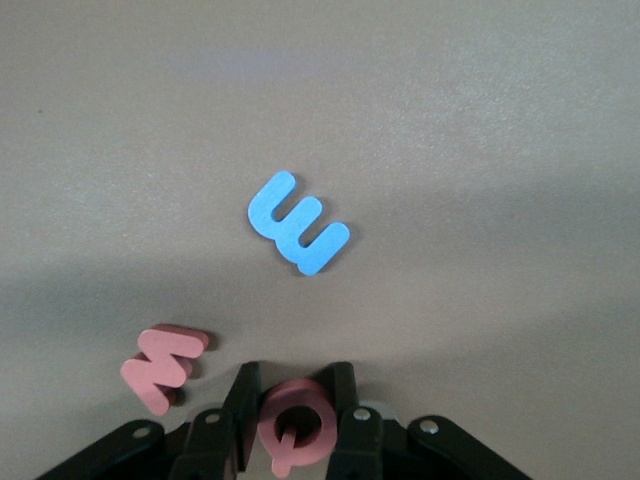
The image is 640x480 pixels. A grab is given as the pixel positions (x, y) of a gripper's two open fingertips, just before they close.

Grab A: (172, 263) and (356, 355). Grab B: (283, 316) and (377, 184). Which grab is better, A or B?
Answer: B

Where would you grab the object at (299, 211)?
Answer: [[256, 267], [339, 180]]

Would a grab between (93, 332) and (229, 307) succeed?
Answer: No

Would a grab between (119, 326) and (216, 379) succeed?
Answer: Yes

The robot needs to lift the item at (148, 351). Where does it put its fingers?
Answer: [[114, 330], [213, 390]]

